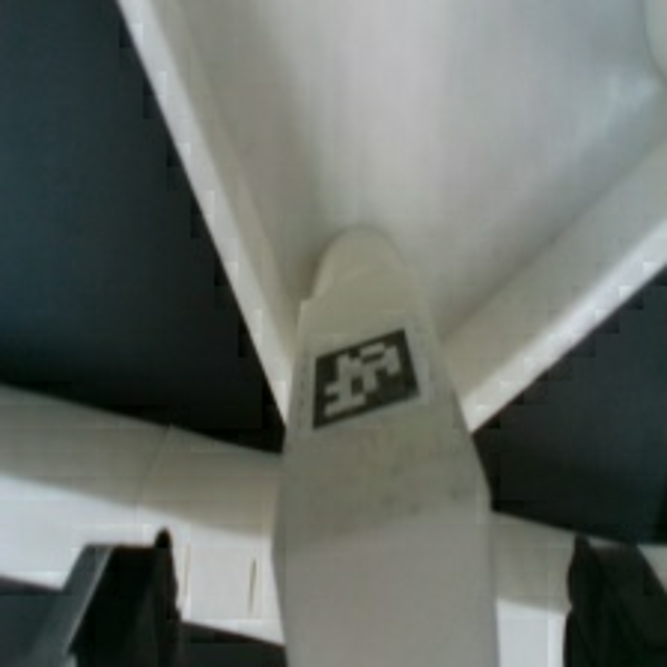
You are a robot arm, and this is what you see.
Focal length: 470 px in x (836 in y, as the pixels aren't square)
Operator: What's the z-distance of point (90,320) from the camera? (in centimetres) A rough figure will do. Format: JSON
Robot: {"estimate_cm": 16}
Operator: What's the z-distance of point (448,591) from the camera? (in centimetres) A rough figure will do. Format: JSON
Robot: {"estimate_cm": 7}
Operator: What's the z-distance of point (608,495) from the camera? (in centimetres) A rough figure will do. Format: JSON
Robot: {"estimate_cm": 17}
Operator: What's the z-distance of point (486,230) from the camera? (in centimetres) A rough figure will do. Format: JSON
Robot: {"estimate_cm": 15}
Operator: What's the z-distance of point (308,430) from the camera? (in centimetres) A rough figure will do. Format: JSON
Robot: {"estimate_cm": 8}
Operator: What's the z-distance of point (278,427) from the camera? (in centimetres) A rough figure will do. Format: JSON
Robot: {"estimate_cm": 16}
